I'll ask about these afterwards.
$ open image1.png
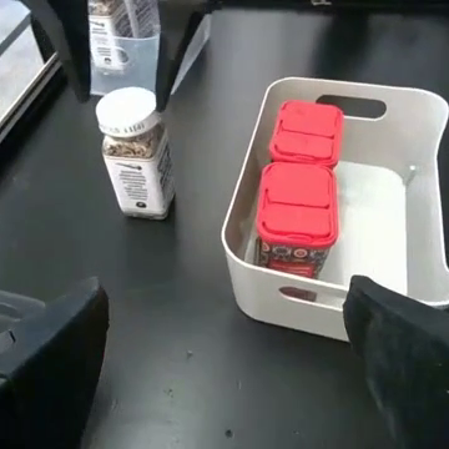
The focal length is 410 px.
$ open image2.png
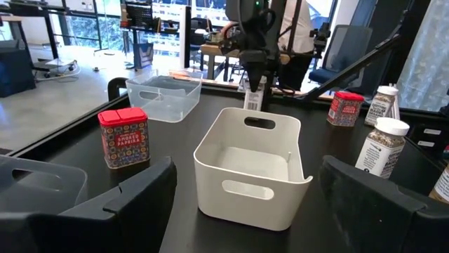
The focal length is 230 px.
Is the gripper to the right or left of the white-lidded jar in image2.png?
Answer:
left
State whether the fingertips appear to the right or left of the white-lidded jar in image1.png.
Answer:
right
